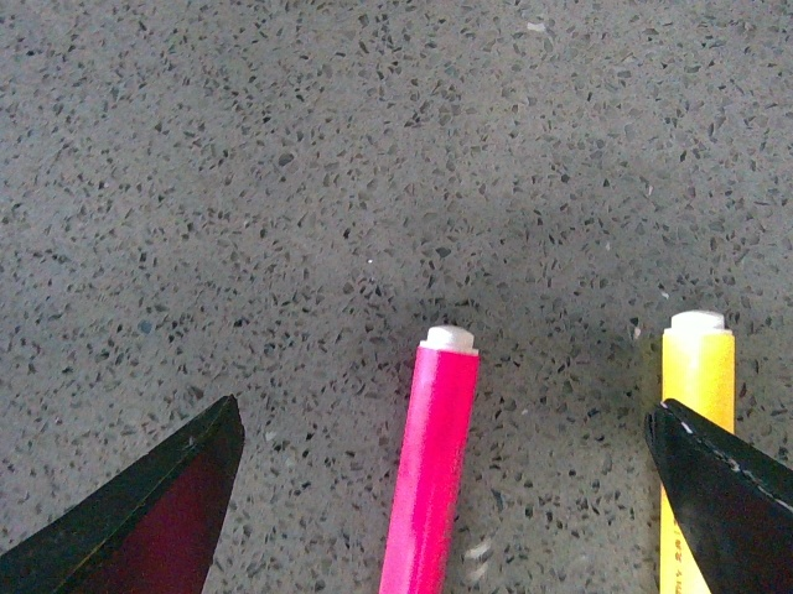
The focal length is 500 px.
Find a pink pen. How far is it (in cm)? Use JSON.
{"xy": [447, 358], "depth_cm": 11.7}
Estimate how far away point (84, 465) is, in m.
0.14
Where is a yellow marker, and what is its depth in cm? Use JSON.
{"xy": [698, 374], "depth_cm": 11.1}
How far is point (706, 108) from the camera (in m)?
0.13
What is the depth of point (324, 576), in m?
0.13
